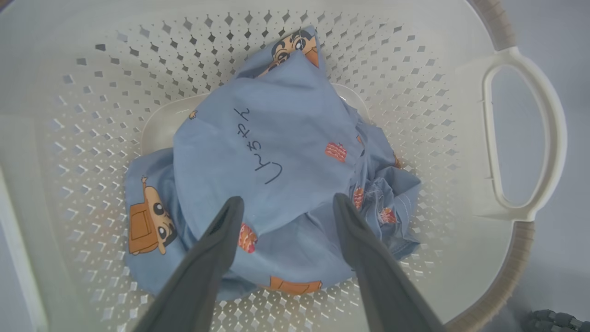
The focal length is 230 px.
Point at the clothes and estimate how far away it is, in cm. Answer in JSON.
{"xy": [277, 185], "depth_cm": 13.5}
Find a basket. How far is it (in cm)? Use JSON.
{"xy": [115, 83], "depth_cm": 13.7}
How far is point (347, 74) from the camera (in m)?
0.22
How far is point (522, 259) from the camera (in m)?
0.14
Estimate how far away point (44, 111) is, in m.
0.10
